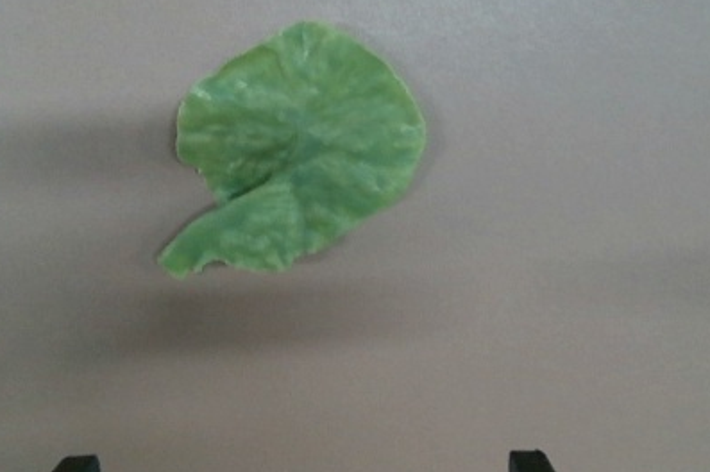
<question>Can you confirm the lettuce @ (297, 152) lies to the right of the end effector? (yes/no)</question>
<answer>no</answer>
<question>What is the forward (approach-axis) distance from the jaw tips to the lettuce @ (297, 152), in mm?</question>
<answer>179 mm or so.</answer>
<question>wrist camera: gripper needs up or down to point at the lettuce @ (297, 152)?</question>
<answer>Needs to go up.</answer>
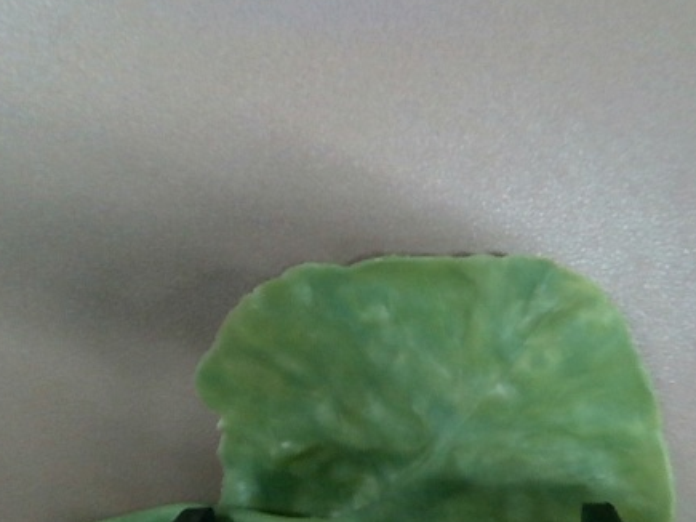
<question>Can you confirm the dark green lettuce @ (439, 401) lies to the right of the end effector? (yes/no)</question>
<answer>yes</answer>
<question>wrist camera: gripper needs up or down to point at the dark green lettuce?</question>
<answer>Needs to go up.</answer>
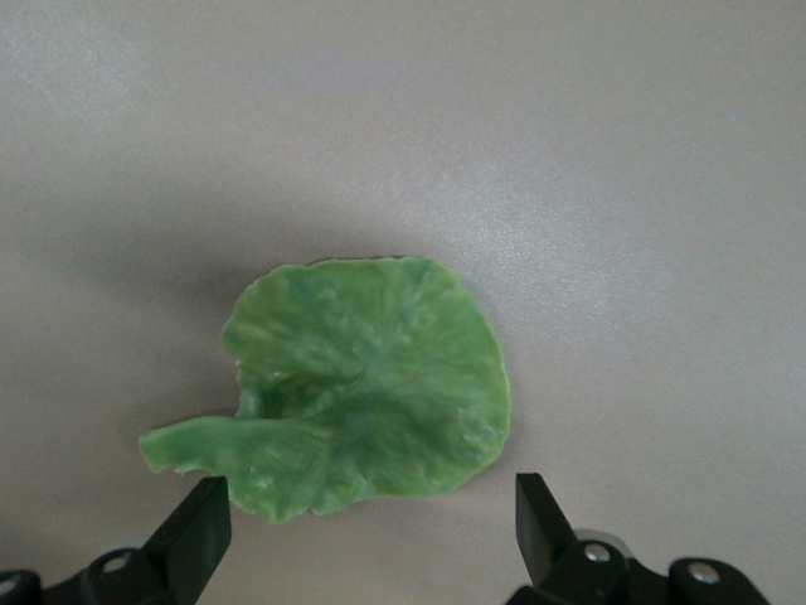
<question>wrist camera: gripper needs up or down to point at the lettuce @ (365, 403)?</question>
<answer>Needs to go up.</answer>
